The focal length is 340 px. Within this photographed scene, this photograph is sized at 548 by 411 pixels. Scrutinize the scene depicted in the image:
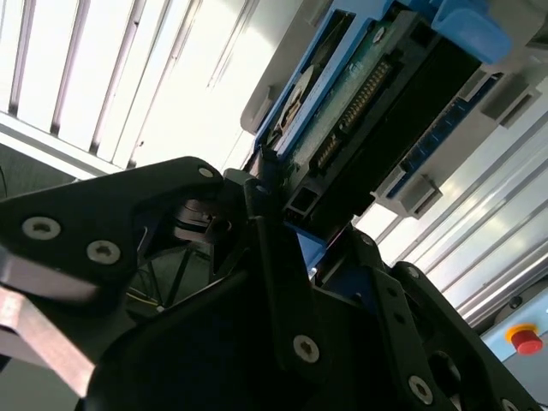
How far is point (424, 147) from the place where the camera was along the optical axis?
31.3 cm

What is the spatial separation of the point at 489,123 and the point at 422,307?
0.274m

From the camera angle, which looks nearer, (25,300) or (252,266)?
(25,300)

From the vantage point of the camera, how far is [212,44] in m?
0.291

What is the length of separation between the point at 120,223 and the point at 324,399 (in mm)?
56

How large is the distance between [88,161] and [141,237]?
0.309 metres

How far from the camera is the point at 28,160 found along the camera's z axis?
4.270ft

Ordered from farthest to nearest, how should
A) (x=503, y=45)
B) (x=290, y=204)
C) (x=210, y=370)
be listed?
(x=290, y=204) → (x=503, y=45) → (x=210, y=370)

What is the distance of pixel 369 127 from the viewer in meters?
0.101

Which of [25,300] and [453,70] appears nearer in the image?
[25,300]

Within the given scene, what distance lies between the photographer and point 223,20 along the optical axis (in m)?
0.281

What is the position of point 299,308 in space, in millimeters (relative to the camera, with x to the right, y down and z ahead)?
(6, 23, 73)

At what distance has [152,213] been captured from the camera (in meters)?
0.090

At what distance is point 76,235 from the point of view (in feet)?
0.222

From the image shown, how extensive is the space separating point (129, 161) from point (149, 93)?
7.9 centimetres

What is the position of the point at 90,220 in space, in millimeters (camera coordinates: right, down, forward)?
(-39, 4, 72)

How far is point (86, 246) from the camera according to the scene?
0.218ft

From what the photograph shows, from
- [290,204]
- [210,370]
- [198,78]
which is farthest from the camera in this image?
[198,78]

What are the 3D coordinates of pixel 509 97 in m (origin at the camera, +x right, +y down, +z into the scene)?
(0.199, -0.090, 0.282)

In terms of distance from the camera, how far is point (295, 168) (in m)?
0.123

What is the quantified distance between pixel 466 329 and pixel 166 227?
0.093 m

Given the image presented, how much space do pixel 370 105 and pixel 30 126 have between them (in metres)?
0.361

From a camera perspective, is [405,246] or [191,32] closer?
[191,32]
